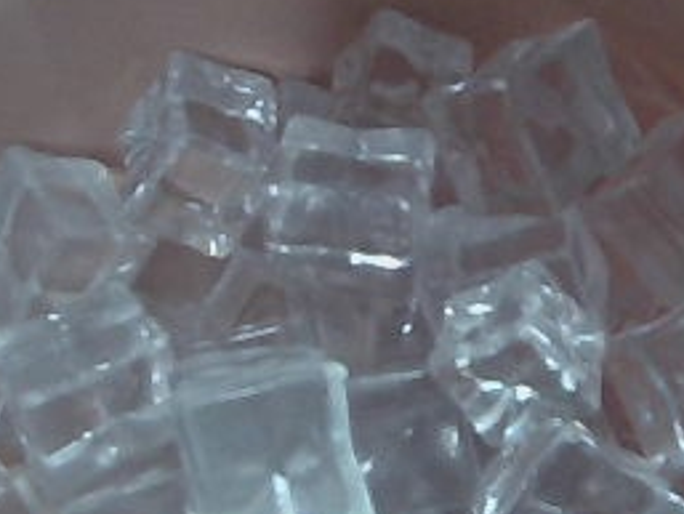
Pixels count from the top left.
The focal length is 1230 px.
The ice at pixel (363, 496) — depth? 0.186 meters
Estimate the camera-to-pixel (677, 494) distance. 0.186 meters
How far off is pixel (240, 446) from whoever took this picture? 0.188 meters
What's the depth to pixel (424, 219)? 0.192 meters
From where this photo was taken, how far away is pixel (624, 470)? 0.183 meters
